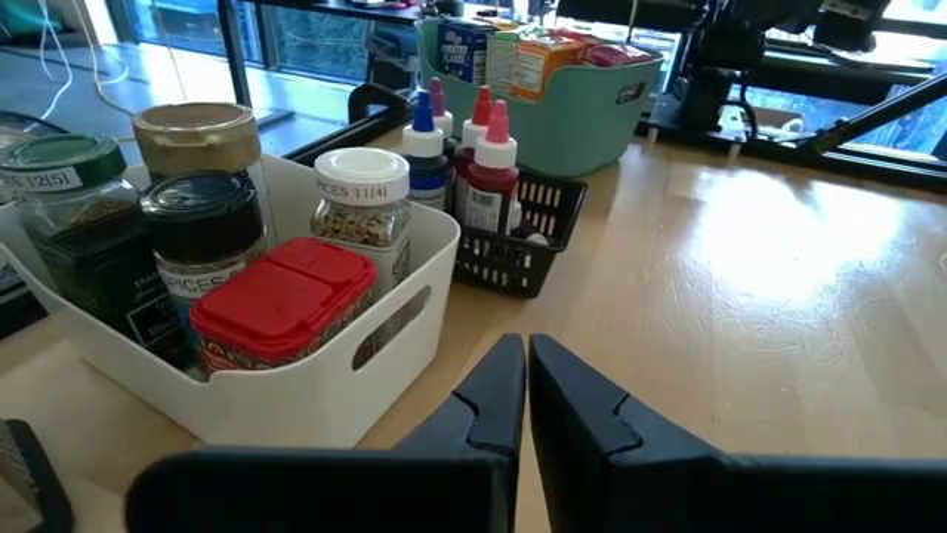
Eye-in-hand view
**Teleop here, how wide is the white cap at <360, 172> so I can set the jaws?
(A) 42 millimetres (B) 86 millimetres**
A

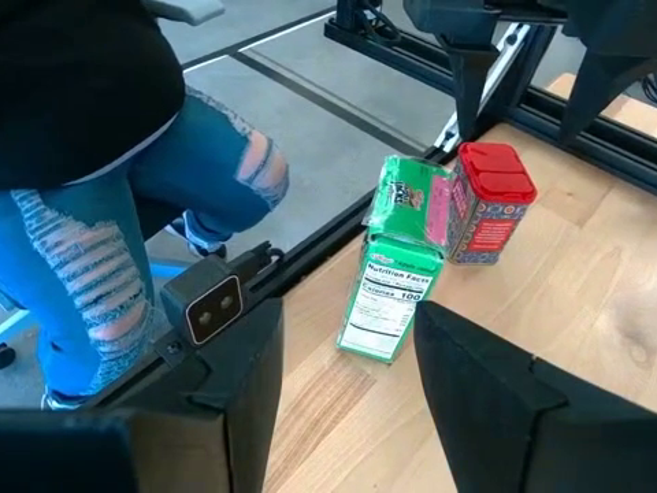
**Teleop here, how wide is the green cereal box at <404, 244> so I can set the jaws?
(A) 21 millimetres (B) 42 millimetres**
B

